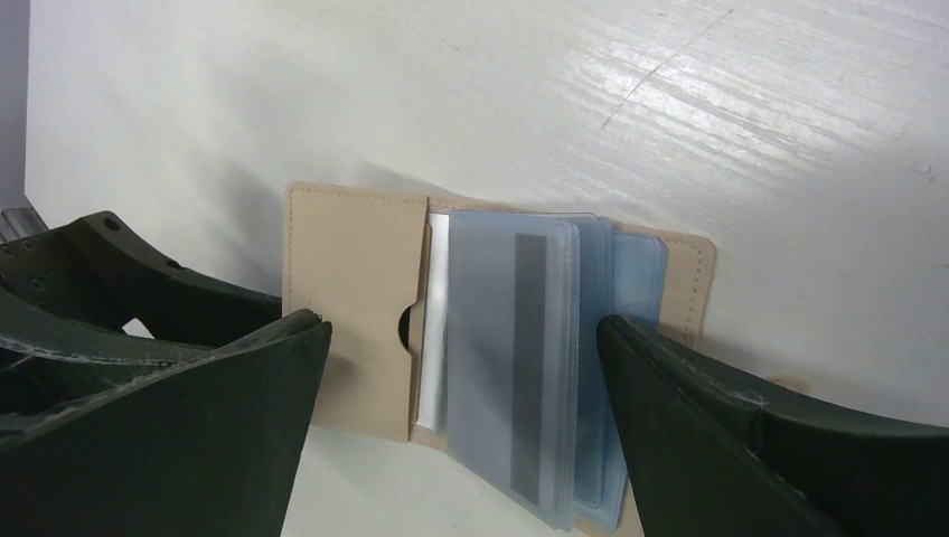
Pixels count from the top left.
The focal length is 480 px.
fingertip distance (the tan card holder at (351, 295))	2.5 in
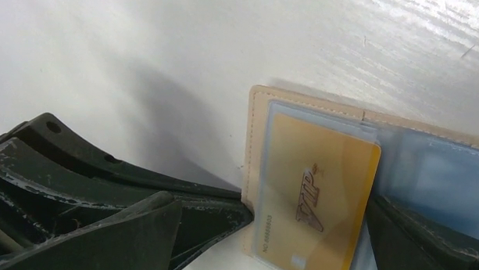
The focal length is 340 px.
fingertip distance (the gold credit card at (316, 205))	1.0 in
